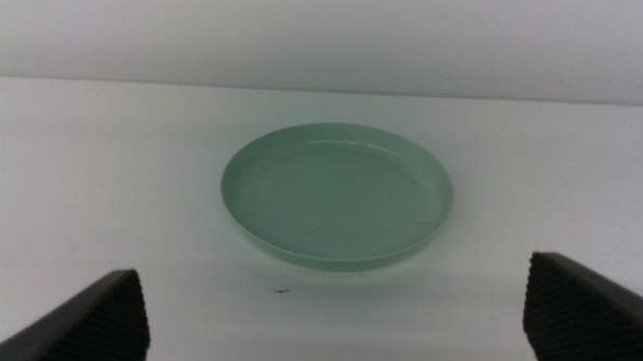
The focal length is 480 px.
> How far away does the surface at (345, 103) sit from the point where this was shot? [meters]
0.563 meters.
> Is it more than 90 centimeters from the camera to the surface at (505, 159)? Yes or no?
No.
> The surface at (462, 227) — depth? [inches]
15.3 inches.
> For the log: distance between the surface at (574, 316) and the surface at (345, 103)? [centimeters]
47.4 centimeters.
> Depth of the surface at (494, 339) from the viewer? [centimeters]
30.6 centimeters.
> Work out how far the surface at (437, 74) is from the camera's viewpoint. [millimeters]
613 millimeters.
